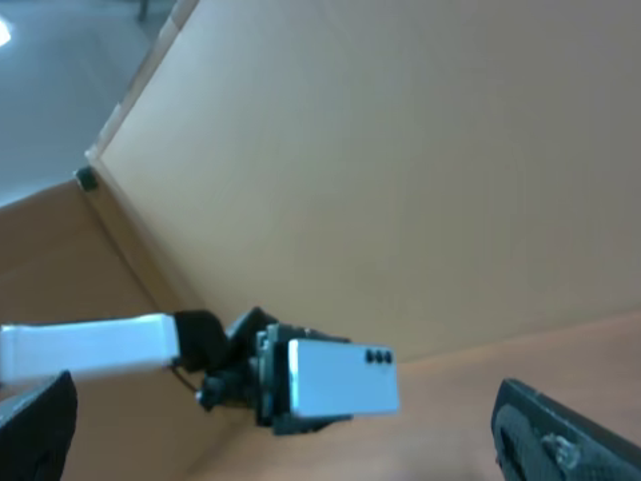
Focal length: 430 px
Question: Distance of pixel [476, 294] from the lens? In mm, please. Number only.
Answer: 703

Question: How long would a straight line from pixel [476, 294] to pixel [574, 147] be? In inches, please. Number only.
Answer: 10.3

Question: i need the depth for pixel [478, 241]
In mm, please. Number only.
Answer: 663

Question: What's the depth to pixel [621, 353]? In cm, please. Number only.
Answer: 53.2

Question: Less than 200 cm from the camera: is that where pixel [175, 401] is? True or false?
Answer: true

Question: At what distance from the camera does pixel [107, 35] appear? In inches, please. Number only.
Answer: 144.5

